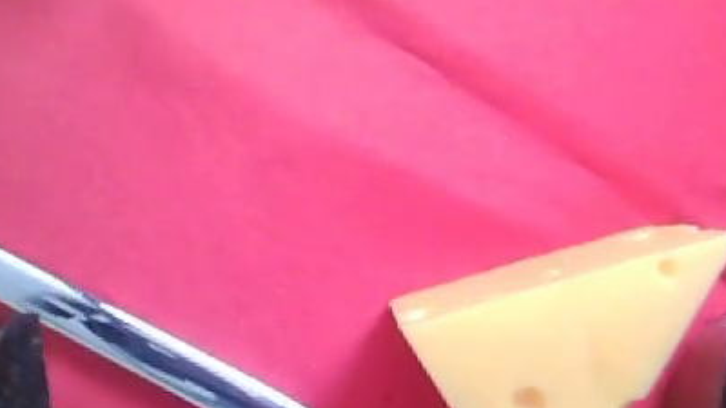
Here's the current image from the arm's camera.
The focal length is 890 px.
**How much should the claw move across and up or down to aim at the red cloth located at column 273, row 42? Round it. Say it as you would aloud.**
Left three centimetres, then up two centimetres.

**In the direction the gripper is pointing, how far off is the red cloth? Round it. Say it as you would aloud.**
Nine centimetres.

